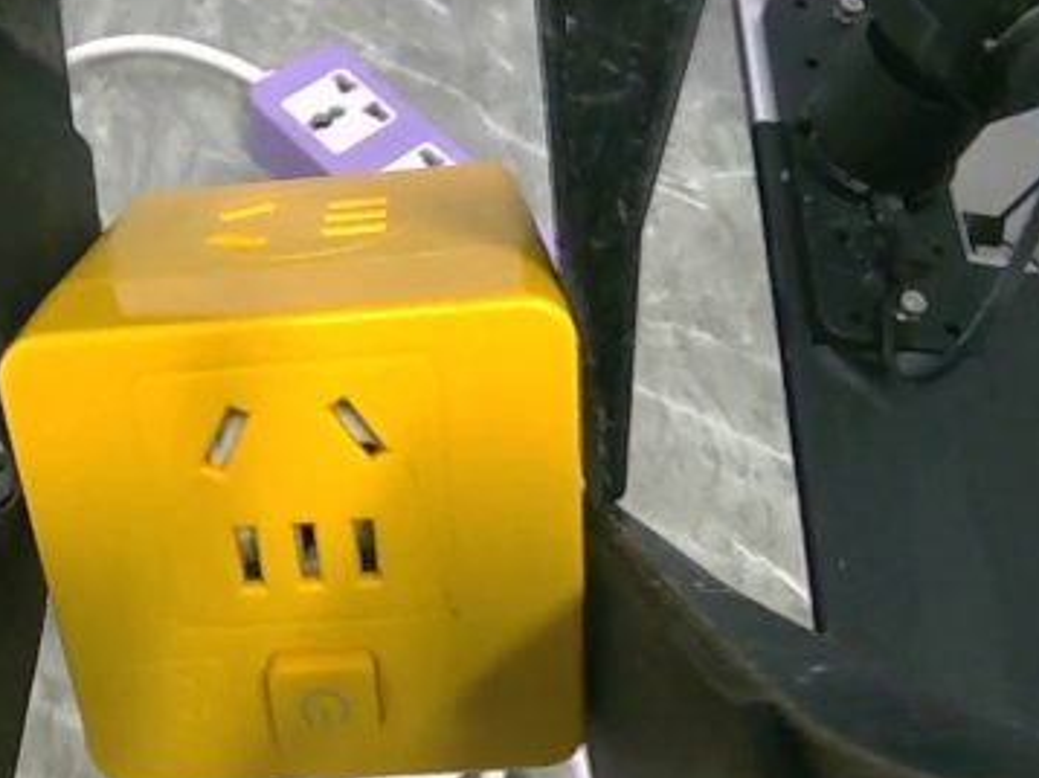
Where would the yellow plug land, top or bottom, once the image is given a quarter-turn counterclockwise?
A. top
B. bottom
B
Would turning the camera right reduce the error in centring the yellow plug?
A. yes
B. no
B
